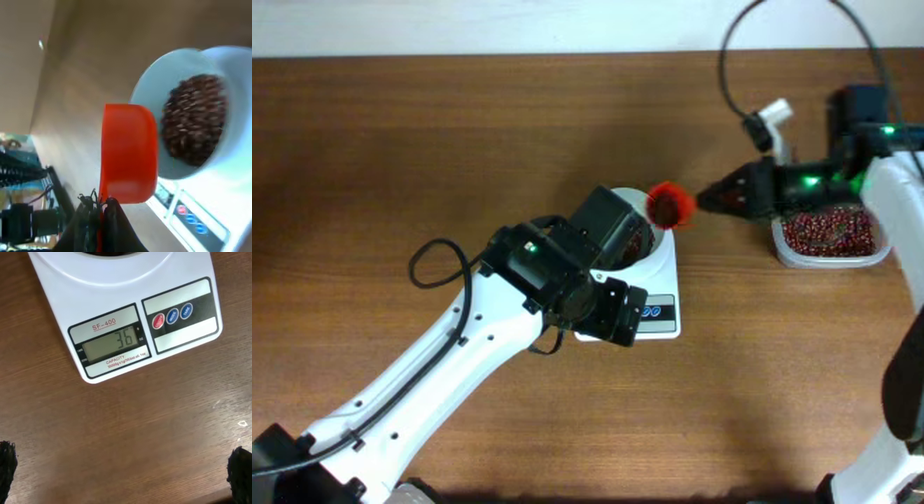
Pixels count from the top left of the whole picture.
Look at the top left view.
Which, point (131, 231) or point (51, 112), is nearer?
point (131, 231)

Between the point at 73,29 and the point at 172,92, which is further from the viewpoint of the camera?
the point at 73,29

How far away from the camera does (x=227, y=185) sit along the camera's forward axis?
22.8cm

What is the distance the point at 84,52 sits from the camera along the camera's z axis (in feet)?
1.905

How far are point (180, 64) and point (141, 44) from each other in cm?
18.6

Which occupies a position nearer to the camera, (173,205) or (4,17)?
(173,205)

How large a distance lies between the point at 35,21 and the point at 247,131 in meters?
0.870

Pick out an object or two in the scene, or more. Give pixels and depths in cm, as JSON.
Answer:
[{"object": "orange-red scoop", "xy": [128, 154], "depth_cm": 11.3}, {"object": "white bowl", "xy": [189, 63], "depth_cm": 22.7}]

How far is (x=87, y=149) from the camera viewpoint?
1.716 feet

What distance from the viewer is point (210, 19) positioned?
29.2cm

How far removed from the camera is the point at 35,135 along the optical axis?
2.936ft

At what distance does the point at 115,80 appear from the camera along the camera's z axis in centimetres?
45.2

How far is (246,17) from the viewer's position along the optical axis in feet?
0.843

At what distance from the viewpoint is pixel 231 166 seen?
215 mm

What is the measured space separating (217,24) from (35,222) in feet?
1.688

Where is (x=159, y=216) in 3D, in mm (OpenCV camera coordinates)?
(44, 121, 309)

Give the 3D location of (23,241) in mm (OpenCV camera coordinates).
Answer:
(-215, 243, 455)

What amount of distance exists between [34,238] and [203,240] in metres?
0.391
